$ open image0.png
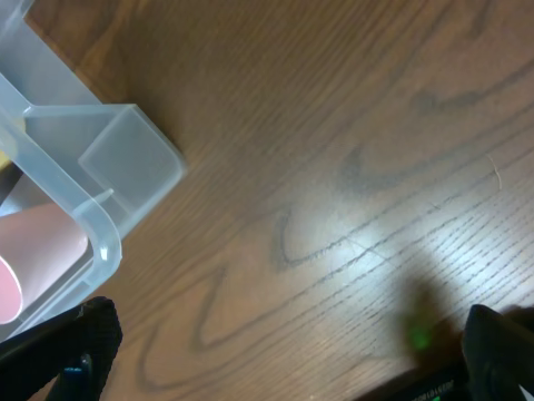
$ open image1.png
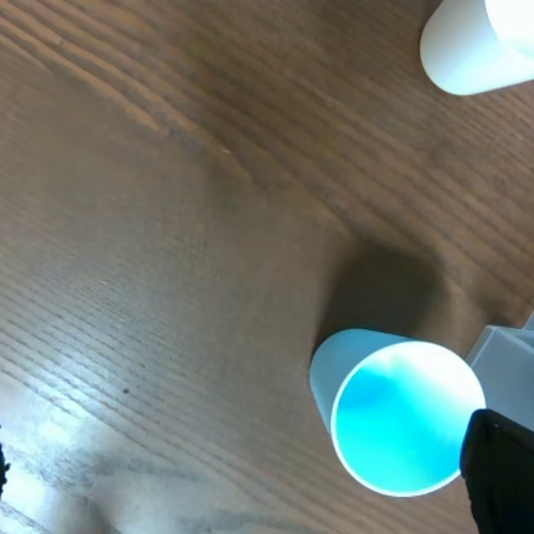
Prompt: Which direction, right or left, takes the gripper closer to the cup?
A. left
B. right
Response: B

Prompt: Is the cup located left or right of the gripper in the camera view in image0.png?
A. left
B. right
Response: A

